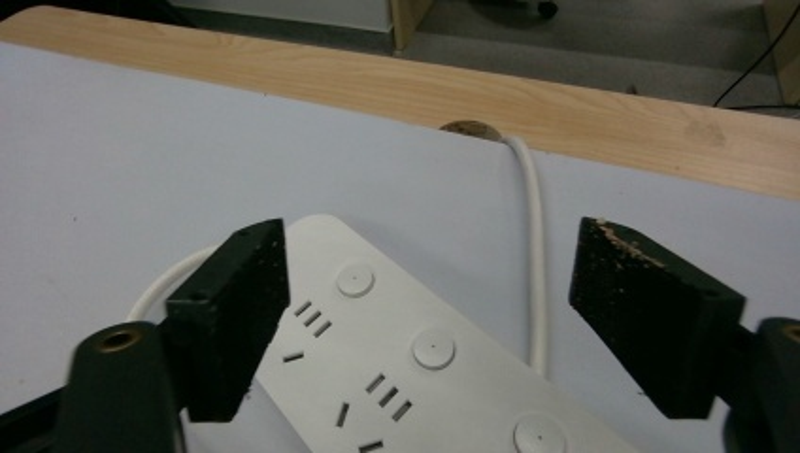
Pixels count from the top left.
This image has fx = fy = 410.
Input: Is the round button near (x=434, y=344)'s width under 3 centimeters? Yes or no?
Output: Yes
